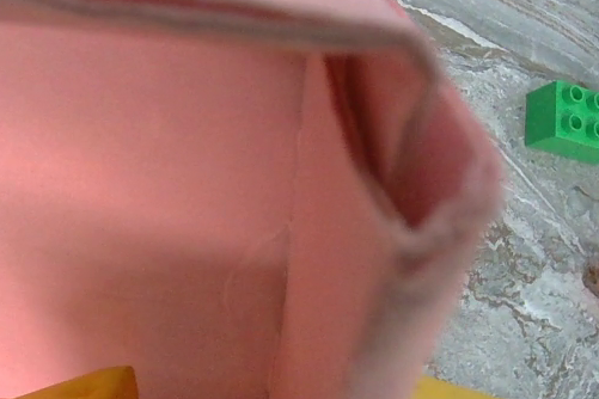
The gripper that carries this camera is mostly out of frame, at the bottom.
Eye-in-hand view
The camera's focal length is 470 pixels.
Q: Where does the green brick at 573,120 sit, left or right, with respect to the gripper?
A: The answer is right.
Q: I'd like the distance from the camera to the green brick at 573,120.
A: It's roughly 0.242m from the lens.
